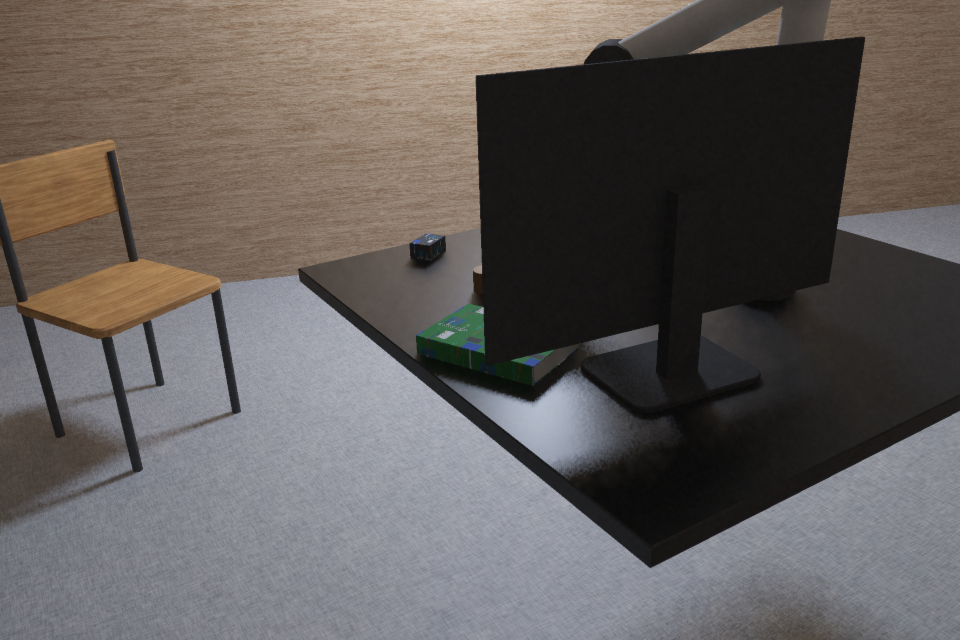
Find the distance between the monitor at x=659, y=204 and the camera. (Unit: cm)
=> approximately 110.3 cm
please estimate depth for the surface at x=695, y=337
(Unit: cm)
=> approximately 118.1 cm
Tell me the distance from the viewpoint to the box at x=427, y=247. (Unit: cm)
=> approximately 167.9 cm
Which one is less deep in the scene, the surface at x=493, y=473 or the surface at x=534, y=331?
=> the surface at x=534, y=331
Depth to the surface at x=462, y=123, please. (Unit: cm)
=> approximately 375.1 cm
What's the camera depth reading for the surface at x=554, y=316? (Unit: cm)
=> approximately 109.6 cm
